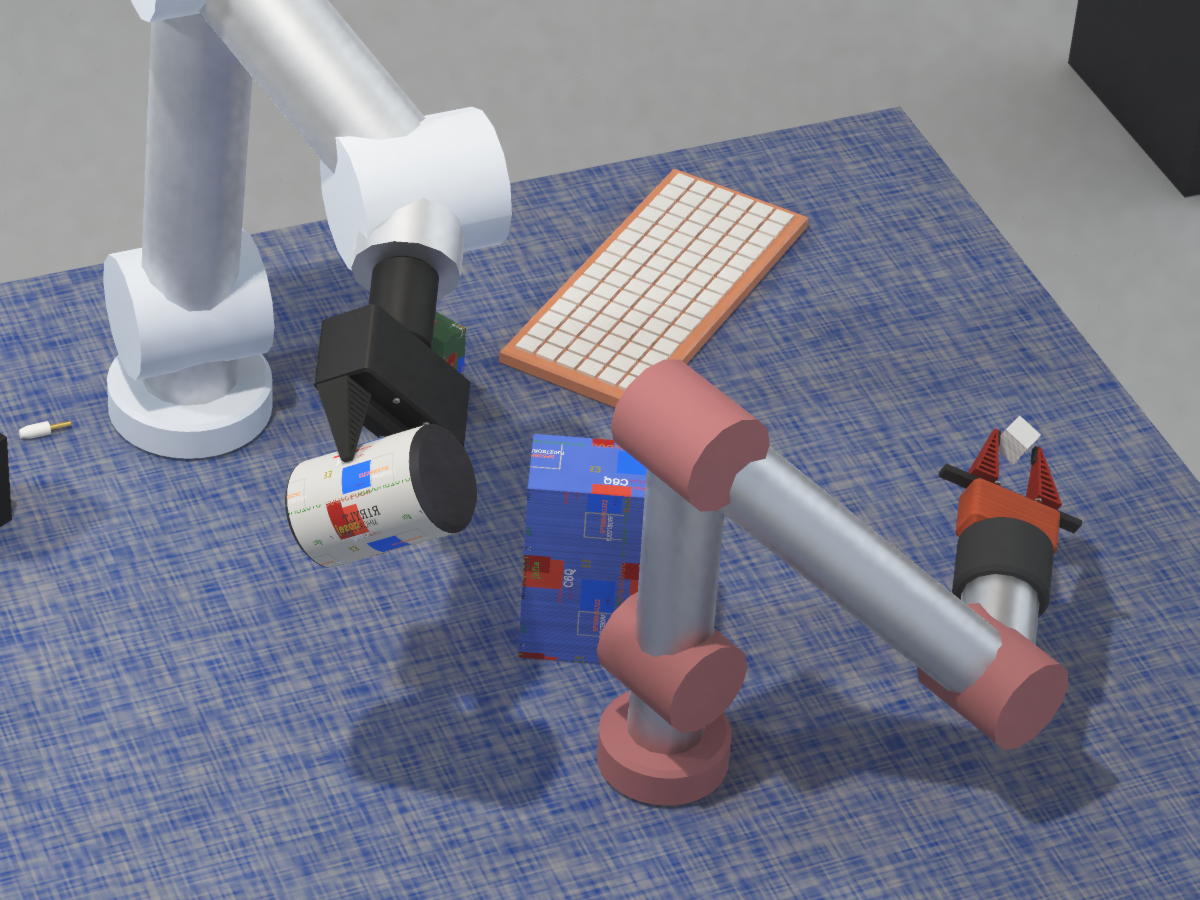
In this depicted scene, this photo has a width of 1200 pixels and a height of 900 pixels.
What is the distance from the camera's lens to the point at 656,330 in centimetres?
304.3

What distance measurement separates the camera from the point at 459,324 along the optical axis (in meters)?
2.924

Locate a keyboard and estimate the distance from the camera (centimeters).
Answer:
(654, 287), 308.6 centimeters

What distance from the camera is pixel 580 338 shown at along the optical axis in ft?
9.947

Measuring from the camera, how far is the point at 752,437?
246.6cm

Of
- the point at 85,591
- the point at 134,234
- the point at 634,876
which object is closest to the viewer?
the point at 634,876

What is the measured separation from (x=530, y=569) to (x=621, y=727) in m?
0.136

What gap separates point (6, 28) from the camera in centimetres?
502.9

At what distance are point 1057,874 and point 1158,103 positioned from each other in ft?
7.935

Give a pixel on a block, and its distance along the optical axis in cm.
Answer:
(1017, 439), 275.8 cm

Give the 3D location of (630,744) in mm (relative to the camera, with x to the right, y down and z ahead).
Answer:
(22, 209, 2649)

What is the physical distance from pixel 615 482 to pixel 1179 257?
2.253 m

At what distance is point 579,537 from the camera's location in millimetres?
2682

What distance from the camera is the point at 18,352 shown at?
118.22 inches

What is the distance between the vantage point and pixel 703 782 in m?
2.646

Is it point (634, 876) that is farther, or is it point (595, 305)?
point (595, 305)

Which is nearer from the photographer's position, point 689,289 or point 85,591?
point 85,591

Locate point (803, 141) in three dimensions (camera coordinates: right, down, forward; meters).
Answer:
(0.179, -0.271, 3.287)

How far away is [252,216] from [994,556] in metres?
2.234
